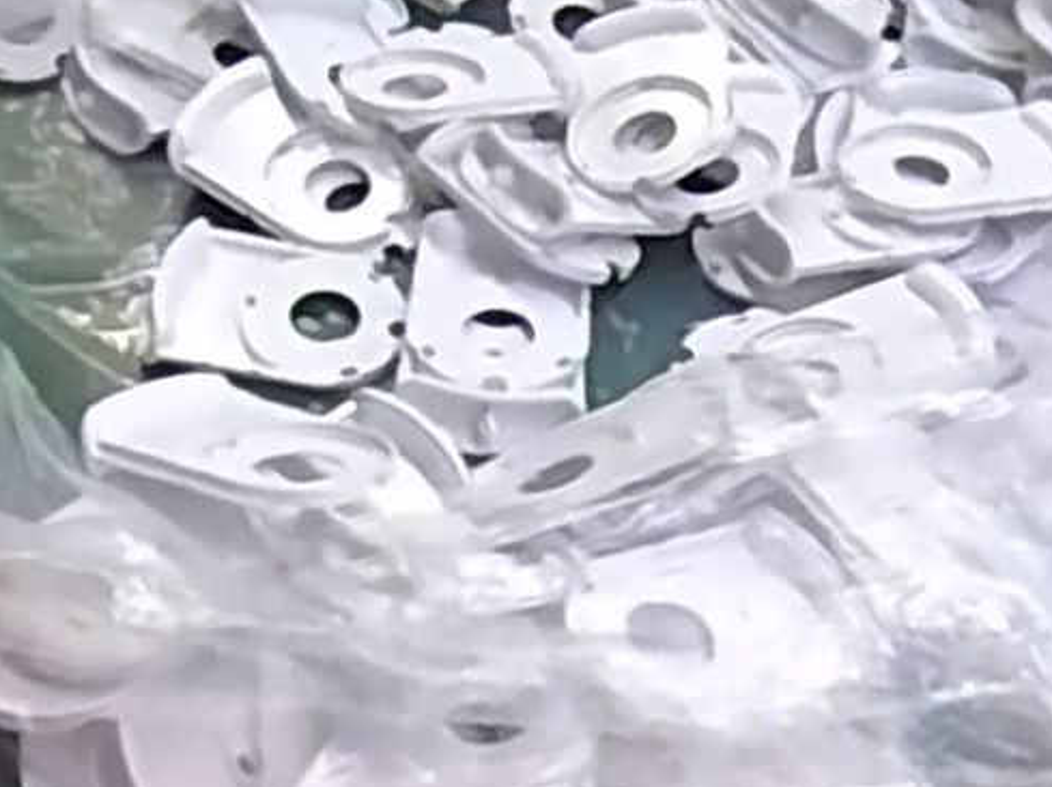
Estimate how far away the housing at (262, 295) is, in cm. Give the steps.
Edge pixels: (153, 285), (398, 332)
Real size ≈ 8.1 cm
Apparent size = √((398 − 153)² + (332 − 285)²) = 249 px
Focal length ≈ 1660 px
Distance from the camera = focal length × real size / apparent size = 1660 × 8.1 / 249 = 54.0 cm
